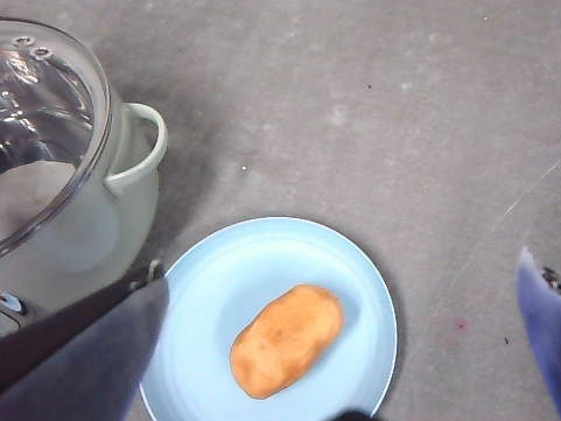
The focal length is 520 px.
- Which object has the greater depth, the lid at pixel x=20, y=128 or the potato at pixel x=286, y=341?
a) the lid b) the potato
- a
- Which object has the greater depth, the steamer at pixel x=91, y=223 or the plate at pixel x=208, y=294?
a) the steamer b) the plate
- b
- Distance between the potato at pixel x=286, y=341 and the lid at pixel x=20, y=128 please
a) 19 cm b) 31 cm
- b
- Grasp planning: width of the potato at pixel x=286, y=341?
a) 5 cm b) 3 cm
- a
